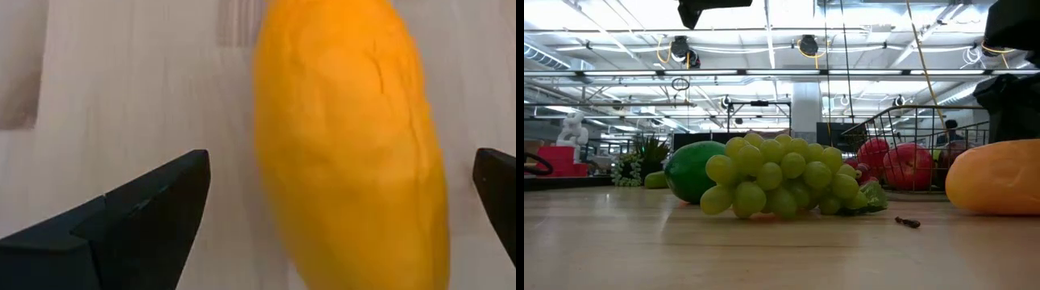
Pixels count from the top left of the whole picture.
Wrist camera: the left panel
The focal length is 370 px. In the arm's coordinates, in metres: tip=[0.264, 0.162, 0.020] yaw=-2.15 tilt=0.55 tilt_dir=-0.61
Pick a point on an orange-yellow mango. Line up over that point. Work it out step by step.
Orange-yellow mango: pixel (352, 137)
Spot straight below the gripper: (341, 162)
Gap right in the image ~ 0.000 m
Gap up in the image ~ 0.005 m
Image right, in the arm's axes = (cos(yaw), sin(yaw)) = (cos(-2.15), sin(-2.15)) = (-0.547, -0.837)
Image up, in the arm's axes = (-sin(yaw), cos(yaw)) = (0.837, -0.547)
Move = gap right * image right + gap up * image up = 0.000 * (-0.547, -0.837) + 0.005 * (0.837, -0.547) = (0.004, -0.003) m
New position = tip + move = (0.264, 0.162) + (0.004, -0.003) = (0.268, 0.159) m
Length of the move = sqrt(0.004**2 + (-0.003)**2) = 0.005 m
Lined up to begin with (within 0.02 m)? 0.005 < 0.02, so yes
